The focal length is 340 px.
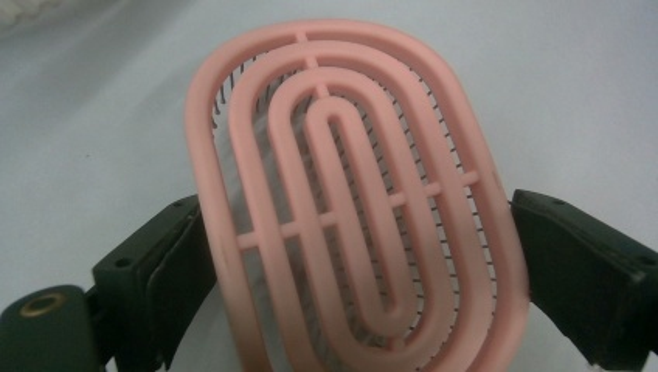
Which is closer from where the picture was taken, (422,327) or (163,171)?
(422,327)

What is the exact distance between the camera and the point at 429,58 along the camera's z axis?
0.086 m

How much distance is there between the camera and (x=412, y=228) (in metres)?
0.074

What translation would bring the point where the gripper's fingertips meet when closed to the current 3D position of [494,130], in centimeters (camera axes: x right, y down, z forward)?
(5.7, -3.0, 2.1)

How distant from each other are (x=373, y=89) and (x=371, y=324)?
0.175 feet

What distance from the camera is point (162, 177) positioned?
0.358 ft

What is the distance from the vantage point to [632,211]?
0.456 feet

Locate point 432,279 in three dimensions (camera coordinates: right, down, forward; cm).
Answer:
(2.3, 2.1, 7.4)

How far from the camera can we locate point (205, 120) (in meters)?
0.077

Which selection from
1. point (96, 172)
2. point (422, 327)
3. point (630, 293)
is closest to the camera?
point (630, 293)

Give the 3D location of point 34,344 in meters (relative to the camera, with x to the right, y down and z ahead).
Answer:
(-0.043, 0.023, 0.049)

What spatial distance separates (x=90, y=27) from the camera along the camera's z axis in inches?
4.48

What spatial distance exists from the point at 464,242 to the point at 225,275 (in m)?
0.052

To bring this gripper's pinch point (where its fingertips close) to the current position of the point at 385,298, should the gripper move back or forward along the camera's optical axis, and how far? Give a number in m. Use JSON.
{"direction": "back", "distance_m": 0.038}

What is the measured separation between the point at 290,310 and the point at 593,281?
0.059 meters

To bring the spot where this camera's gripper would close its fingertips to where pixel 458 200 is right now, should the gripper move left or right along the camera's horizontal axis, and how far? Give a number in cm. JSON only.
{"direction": "right", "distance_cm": 1.9}

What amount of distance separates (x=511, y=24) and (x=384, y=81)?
10.2cm

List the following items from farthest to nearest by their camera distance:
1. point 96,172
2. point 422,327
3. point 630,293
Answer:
1. point 96,172
2. point 422,327
3. point 630,293

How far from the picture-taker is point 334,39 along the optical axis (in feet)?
0.297

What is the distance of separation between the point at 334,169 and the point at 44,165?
9.4 cm

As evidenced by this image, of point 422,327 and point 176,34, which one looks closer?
point 422,327

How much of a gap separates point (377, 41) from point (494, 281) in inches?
2.63

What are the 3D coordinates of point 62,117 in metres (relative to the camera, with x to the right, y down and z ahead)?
(-0.086, -0.022, 0.107)

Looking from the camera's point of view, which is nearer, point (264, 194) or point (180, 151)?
point (264, 194)

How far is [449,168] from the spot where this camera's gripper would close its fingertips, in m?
0.043

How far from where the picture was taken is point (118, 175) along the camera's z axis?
10.7 centimetres

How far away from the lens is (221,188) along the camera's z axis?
0.073 meters
